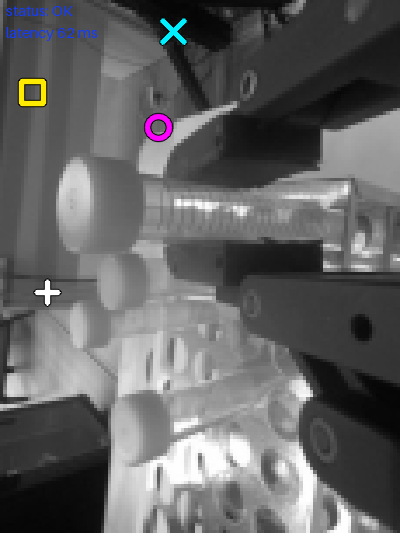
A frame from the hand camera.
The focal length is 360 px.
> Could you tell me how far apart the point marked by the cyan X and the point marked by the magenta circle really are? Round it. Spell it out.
fifty-four centimetres
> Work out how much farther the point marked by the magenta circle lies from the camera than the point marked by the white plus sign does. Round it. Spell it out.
twenty-eight centimetres
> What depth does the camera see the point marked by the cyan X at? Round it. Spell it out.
one hundred seventeen centimetres
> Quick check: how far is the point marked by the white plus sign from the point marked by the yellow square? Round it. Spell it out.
seventy-three centimetres
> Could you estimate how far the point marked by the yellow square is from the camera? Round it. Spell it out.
one hundred twenty-four centimetres
